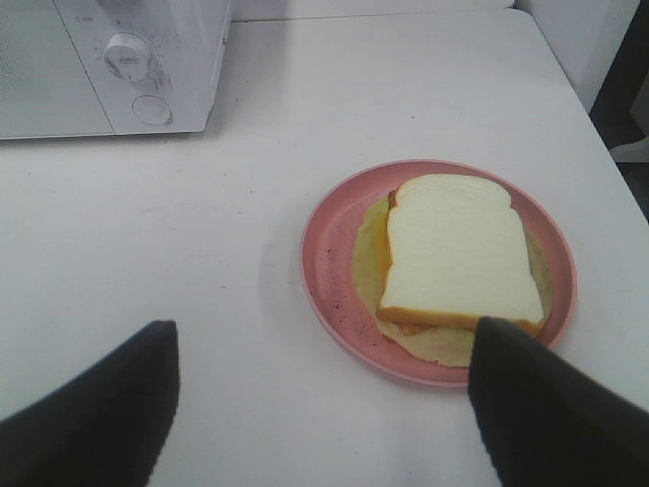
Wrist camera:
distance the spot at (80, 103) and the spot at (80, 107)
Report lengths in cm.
roughly 0.3cm
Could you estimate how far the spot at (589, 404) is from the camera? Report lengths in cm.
roughly 8.1cm
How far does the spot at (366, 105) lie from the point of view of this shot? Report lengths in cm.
roughly 56.6cm
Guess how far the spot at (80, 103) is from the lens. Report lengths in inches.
roughly 19.5in
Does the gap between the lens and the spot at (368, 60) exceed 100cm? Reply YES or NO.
NO
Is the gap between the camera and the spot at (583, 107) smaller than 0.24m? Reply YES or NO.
NO
